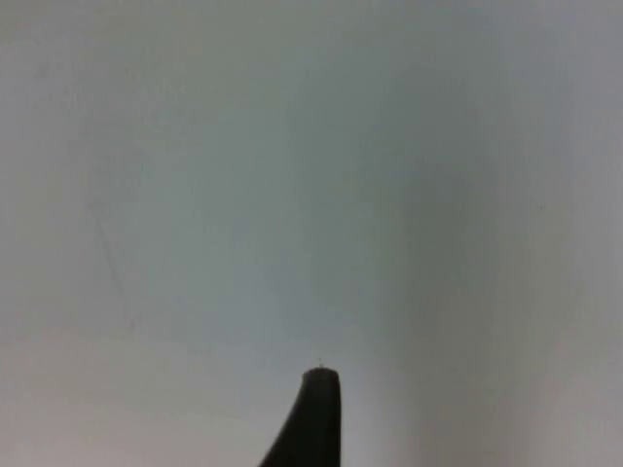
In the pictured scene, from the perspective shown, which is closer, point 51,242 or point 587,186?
point 587,186

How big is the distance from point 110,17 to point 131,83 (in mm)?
47

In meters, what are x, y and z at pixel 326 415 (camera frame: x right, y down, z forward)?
(0.003, 0.026, 0.093)

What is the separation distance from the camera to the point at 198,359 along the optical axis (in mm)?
338

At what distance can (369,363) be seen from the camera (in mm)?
325

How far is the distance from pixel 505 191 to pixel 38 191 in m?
0.28

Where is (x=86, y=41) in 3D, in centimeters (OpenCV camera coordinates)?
(-14.1, -13.2, 37.8)

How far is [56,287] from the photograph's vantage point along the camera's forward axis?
356mm

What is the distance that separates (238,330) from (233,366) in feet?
0.07

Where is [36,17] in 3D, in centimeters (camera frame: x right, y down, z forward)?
(-17.6, -15.0, 38.5)

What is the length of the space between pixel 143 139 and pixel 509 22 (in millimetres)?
225

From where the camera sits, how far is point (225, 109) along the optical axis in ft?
1.18

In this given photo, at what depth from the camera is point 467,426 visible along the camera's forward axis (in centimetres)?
31.3

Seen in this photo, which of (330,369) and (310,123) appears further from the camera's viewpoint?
(310,123)

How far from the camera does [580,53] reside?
1.091 ft

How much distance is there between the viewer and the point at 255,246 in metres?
0.34

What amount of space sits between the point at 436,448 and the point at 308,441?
0.823 feet

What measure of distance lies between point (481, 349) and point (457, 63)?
162 mm

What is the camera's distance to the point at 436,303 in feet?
1.07

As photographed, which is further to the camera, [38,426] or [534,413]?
[38,426]

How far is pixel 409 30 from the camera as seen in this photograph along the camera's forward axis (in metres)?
0.35
